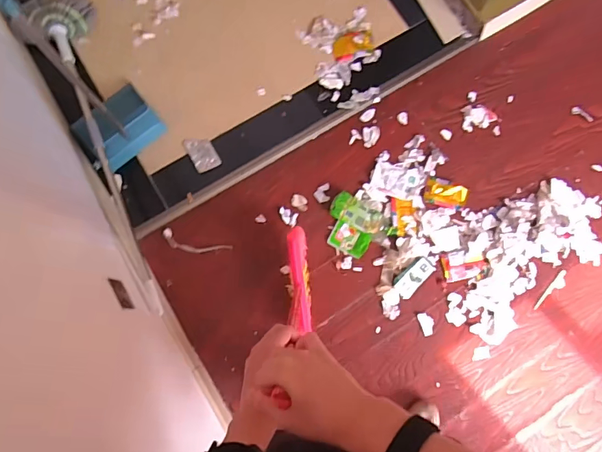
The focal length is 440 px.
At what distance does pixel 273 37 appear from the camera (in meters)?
1.55

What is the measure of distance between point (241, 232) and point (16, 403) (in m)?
0.74

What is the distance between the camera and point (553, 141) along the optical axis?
1506 millimetres

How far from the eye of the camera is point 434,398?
1.32 m

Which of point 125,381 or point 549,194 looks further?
point 549,194

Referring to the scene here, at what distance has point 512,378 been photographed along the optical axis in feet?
4.44

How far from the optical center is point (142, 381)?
1.02 m

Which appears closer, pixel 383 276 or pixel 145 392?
pixel 145 392

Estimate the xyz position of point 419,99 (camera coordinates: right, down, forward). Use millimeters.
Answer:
(408, -434, 1508)

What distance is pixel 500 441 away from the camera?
130.8 cm

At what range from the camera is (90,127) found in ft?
4.47

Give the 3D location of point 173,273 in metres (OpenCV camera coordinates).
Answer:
(-0.397, 0.147, 1.376)

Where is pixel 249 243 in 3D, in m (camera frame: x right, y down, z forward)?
(-0.165, 0.057, 1.408)

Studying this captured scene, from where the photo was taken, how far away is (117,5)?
1.50 metres

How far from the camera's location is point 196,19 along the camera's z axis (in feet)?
5.08

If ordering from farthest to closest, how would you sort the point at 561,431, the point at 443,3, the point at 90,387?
1. the point at 443,3
2. the point at 561,431
3. the point at 90,387

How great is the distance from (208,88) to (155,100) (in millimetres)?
178

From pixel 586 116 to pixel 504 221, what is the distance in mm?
496

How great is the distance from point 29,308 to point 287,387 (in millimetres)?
695

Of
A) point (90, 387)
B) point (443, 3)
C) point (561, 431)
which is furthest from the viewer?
point (443, 3)

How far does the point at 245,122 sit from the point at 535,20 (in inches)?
43.47

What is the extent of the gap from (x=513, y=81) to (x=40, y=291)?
155.7cm
